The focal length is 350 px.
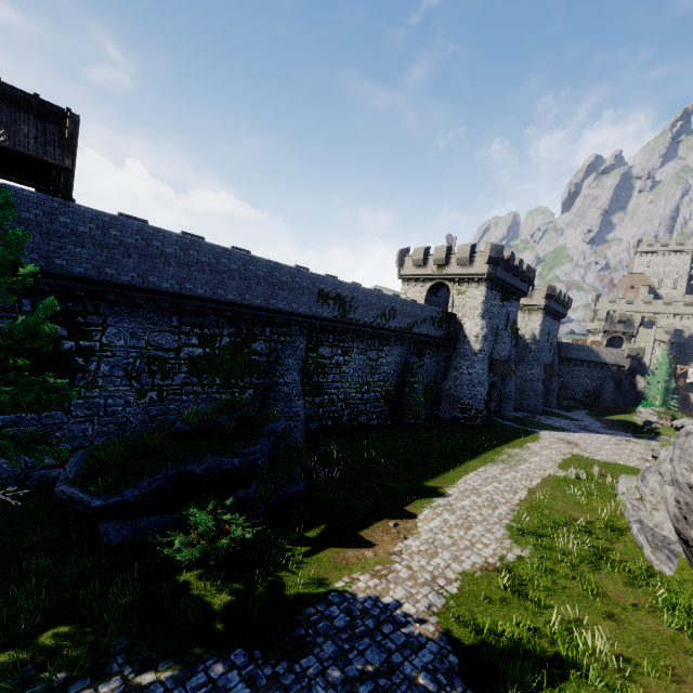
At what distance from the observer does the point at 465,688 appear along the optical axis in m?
7.29

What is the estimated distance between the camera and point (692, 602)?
9570 millimetres

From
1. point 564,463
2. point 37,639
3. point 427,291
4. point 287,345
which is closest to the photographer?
point 37,639

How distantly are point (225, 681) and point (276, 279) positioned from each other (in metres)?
15.9

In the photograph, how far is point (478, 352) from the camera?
3259cm

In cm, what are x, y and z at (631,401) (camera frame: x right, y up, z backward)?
(4604, -882, -5591)

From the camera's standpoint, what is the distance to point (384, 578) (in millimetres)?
10062

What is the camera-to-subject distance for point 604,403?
5703 cm

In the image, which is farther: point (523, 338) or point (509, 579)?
point (523, 338)

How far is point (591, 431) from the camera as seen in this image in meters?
37.1

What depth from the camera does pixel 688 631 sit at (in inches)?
352

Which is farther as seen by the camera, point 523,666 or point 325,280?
point 325,280

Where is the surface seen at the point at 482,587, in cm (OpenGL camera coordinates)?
(410, -727, -1045)

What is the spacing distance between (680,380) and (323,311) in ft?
269

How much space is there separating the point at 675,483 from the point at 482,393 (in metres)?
23.4

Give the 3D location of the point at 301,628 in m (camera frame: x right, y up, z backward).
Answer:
(-1.04, -6.51, -8.00)

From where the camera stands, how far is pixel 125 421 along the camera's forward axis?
14953mm

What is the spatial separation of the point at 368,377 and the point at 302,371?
663 centimetres

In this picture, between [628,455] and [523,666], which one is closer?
[523,666]

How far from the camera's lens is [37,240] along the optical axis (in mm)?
11828

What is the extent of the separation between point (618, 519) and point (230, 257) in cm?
2093

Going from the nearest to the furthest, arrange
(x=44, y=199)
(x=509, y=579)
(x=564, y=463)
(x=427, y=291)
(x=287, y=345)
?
(x=509, y=579) < (x=44, y=199) < (x=287, y=345) < (x=564, y=463) < (x=427, y=291)

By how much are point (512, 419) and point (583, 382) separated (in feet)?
97.6
